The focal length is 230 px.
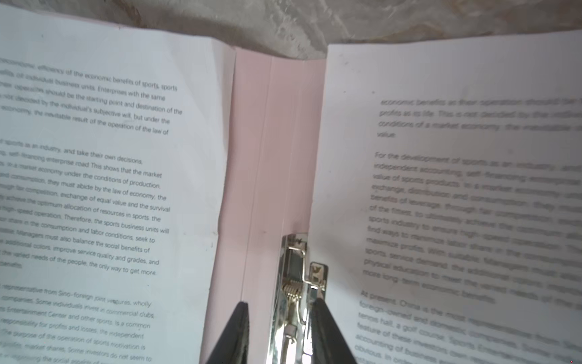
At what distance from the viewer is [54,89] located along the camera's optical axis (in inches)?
5.23

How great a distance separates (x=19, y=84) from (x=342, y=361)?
223 mm

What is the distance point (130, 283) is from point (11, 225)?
3.24 inches

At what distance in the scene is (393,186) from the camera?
4.98 inches

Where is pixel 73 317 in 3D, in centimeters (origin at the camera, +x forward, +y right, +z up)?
(13.3, -13.9, -8.1)

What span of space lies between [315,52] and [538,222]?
140mm

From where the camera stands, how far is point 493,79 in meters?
0.118

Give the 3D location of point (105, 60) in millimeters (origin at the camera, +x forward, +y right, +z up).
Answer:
(137, -119, 73)

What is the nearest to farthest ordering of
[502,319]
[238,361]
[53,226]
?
[238,361]
[502,319]
[53,226]

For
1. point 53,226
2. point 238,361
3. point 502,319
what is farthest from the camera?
point 53,226

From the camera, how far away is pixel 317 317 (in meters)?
0.082

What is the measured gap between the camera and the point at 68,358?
0.432ft

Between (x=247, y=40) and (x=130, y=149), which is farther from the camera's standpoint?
(x=247, y=40)

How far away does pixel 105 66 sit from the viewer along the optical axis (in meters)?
0.137

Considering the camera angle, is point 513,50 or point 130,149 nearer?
point 513,50

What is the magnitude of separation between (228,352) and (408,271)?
98 mm

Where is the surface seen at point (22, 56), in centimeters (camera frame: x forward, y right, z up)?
(13.0, -16.8, 7.4)

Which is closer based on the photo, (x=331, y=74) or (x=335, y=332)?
(x=335, y=332)

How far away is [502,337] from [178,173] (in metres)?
0.189

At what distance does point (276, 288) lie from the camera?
13.9 centimetres

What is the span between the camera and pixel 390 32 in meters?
0.138

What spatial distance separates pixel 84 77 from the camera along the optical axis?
135 millimetres

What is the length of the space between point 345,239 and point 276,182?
53mm
